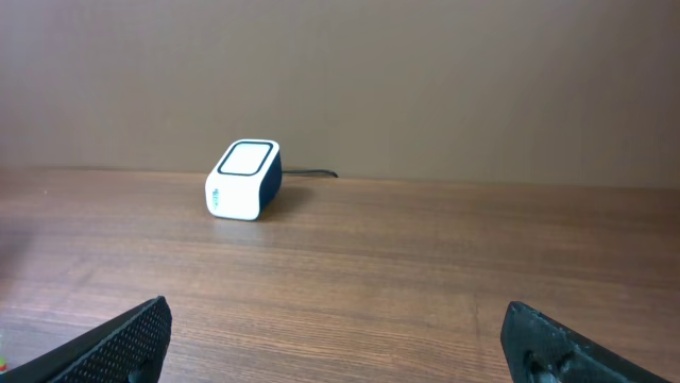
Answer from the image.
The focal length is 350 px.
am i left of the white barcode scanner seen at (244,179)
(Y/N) N
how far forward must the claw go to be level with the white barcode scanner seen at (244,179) 0.388 m ahead.
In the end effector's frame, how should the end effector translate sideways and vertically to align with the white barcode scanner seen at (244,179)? Move the gripper 0.136 m left and 0.122 m down.
